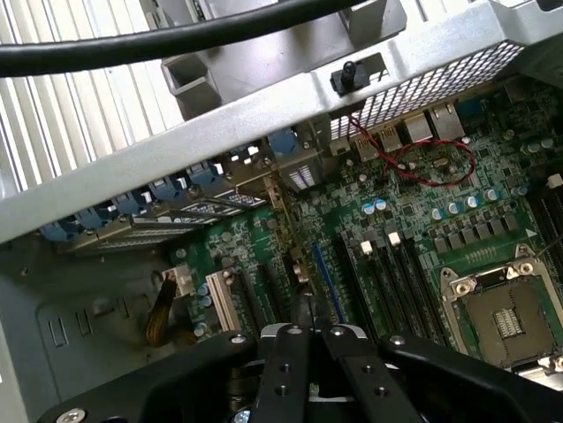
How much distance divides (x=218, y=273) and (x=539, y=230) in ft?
0.787

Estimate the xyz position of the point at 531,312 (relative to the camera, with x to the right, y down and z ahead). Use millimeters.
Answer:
(179, 73, 245)

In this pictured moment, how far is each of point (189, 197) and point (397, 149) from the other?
0.510 ft

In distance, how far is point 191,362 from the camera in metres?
0.094

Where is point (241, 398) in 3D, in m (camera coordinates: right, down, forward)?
(-0.012, 0.056, 0.103)

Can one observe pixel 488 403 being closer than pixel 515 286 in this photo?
Yes

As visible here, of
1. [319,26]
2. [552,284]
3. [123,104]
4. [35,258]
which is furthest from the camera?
[123,104]

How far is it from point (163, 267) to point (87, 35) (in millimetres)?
238

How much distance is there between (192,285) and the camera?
0.282 metres

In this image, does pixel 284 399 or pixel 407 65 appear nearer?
pixel 284 399

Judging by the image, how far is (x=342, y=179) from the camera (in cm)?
27.3

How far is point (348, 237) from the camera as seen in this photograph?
269mm

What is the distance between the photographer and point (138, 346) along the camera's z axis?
226mm

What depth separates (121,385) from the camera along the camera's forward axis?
0.083 m

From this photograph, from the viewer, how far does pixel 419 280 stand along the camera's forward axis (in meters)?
0.257

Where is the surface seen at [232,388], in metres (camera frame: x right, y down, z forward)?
(-0.015, 0.052, 0.102)

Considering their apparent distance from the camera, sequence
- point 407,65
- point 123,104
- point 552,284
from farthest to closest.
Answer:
point 123,104
point 552,284
point 407,65

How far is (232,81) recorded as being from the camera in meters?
0.305

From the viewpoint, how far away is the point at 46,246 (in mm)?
180

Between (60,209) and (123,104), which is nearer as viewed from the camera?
(60,209)

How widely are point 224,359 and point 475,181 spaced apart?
0.235 meters

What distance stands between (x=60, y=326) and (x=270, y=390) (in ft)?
0.476

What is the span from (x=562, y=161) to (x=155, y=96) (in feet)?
1.093
